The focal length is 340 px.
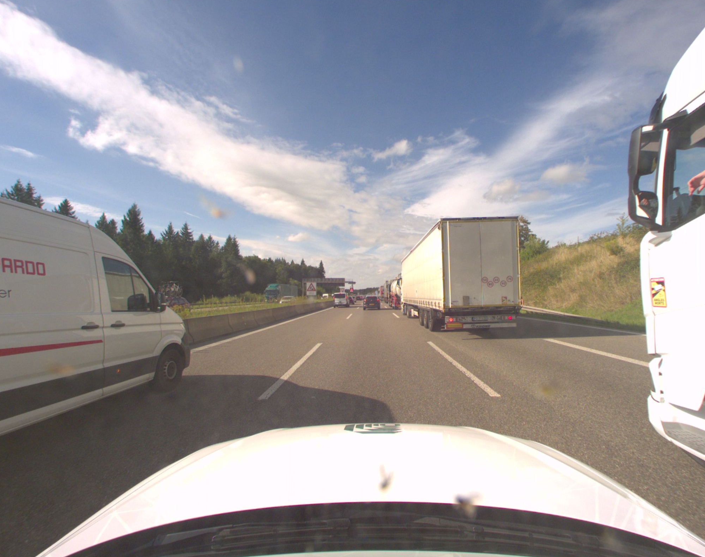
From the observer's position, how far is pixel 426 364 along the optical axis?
7.37 metres

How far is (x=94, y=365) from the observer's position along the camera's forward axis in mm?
4266

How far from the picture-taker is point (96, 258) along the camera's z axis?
14.9 ft

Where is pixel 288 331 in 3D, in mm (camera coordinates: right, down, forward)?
(-2771, 2328, 15328)

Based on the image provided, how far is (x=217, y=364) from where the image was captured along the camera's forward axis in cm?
790

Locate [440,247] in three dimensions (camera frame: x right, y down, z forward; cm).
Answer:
(292, -101, 1108)

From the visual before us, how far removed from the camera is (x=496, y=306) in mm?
10895

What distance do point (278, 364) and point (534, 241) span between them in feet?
148

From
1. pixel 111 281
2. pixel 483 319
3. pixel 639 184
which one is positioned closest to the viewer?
pixel 639 184

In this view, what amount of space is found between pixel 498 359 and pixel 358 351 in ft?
11.7

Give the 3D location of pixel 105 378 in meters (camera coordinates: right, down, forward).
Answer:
(-3.07, 1.25, 4.40)

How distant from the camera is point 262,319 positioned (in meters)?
20.7

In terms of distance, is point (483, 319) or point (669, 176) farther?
point (483, 319)

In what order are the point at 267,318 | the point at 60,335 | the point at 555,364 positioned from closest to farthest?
the point at 60,335, the point at 555,364, the point at 267,318

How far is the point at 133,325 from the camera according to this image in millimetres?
5009

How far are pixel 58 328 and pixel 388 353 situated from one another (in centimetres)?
674

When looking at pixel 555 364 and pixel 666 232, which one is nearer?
pixel 666 232

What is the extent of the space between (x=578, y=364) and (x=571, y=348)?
6.82 feet

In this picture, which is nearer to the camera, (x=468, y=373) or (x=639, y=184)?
(x=639, y=184)

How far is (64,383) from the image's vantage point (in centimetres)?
384

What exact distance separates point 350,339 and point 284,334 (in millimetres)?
3585

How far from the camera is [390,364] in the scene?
7.48 metres

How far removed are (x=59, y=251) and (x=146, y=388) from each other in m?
2.16
